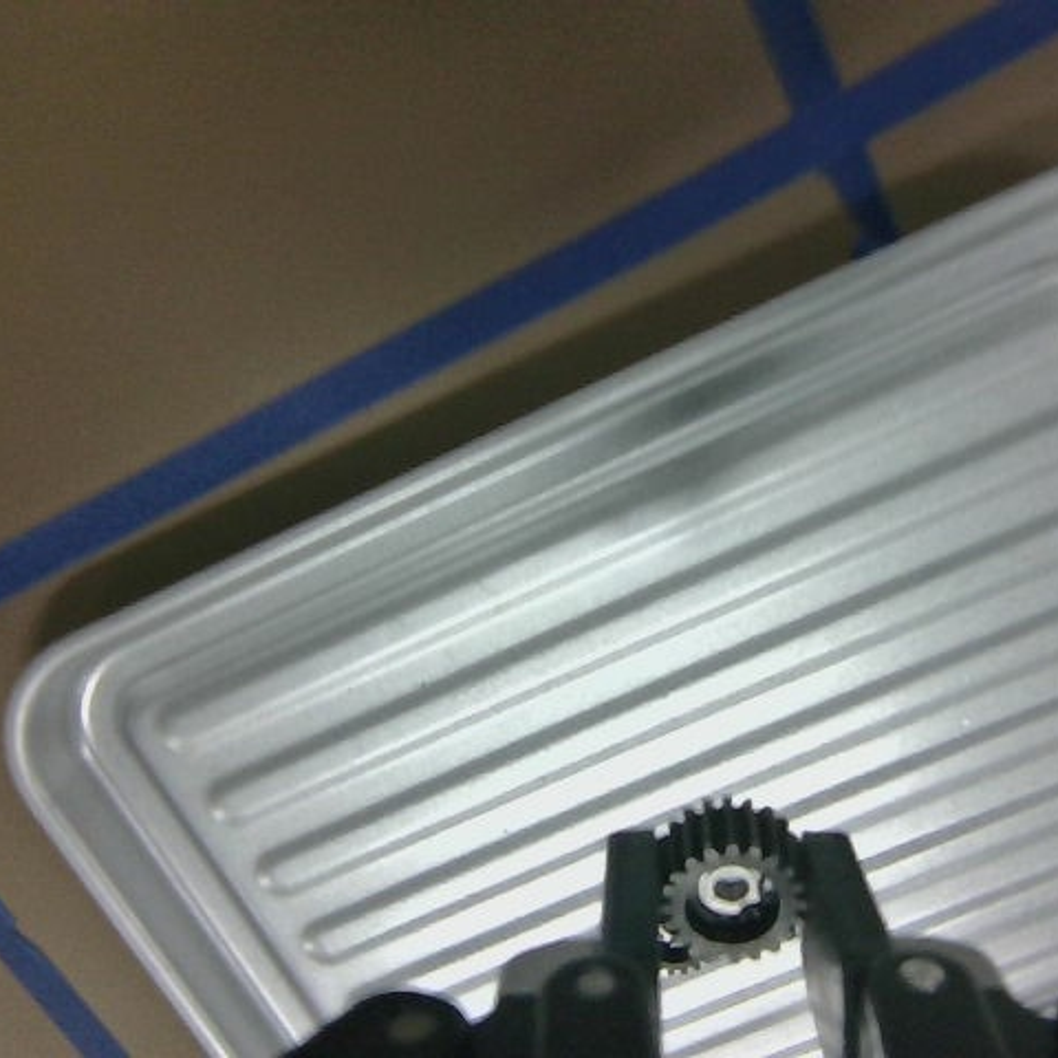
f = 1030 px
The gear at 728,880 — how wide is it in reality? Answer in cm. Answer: 2 centimeters
